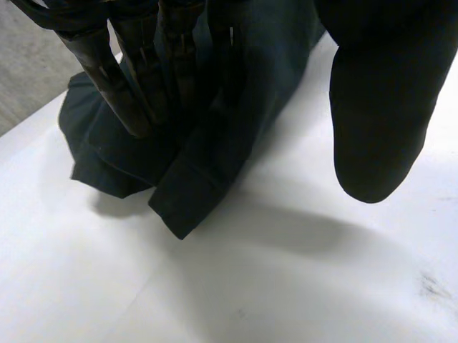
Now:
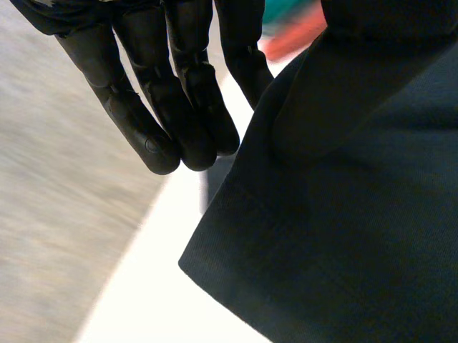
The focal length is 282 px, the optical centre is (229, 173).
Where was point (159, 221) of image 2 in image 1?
[39, 119]
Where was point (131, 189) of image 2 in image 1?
[16, 71]
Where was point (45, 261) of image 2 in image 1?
out of view
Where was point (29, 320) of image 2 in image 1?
out of view
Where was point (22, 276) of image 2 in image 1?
out of view
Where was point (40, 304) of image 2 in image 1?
out of view
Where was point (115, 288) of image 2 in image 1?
out of view
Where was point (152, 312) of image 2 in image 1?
out of view
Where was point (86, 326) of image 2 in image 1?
out of view
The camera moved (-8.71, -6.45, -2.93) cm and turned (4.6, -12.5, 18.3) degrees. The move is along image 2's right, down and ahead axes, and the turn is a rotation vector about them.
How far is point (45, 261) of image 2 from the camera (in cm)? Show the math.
Match in image 1: out of view, so can't triangulate
Depth by eye ≈ 52.4 cm
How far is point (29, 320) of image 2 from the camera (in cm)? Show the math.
Match in image 1: out of view, so can't triangulate
Depth by eye ≈ 50.1 cm
